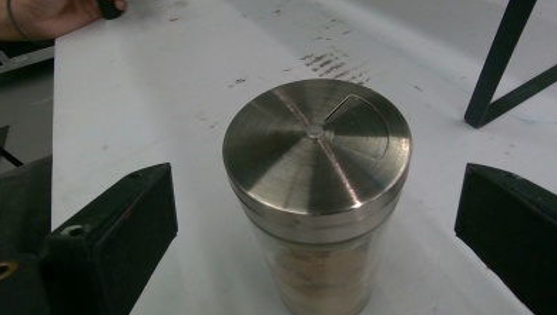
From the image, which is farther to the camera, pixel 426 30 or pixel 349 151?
pixel 426 30

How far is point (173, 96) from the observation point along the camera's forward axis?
28.1cm

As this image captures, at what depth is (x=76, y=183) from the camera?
0.736 ft

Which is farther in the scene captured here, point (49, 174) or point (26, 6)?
point (49, 174)

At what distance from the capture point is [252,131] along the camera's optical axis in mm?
85

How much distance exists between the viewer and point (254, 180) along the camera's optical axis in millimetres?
74

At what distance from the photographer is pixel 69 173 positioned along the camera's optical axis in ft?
0.762

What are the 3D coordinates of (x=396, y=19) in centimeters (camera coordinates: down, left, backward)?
(-14.5, -12.5, -32.1)

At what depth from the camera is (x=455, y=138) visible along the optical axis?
201mm

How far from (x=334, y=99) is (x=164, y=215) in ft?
0.192

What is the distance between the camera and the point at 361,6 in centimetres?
35.4

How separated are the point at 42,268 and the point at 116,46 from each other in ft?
1.234

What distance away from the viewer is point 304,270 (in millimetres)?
90

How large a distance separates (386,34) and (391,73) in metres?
0.068

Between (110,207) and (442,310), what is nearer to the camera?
(110,207)

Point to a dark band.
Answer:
(10, 9)

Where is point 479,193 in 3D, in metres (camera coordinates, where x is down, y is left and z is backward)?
(0.010, -0.057, -0.086)

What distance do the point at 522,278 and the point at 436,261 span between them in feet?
0.272
